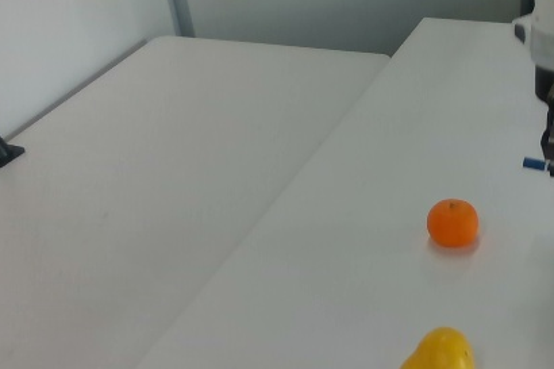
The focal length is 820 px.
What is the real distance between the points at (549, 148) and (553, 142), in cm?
1.4
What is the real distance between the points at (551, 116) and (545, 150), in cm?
4.5
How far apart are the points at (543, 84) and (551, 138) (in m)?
0.069
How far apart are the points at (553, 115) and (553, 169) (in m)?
0.098
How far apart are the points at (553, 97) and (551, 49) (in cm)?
7.1
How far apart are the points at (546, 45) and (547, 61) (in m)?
0.021
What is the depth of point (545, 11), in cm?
96.2
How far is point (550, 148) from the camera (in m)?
1.052
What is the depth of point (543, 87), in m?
1.030
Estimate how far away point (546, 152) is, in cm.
106.8
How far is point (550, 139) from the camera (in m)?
1.042
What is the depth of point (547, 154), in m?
1.080
